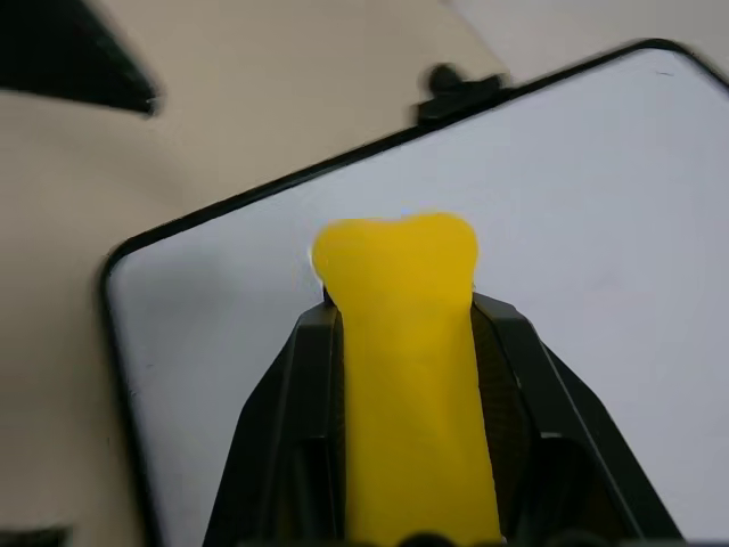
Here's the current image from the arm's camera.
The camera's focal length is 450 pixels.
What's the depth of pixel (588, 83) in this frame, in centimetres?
15.4 centimetres
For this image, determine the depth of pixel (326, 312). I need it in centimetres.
9.3 centimetres
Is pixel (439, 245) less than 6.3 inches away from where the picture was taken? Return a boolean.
True
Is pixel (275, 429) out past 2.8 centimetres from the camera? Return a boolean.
True
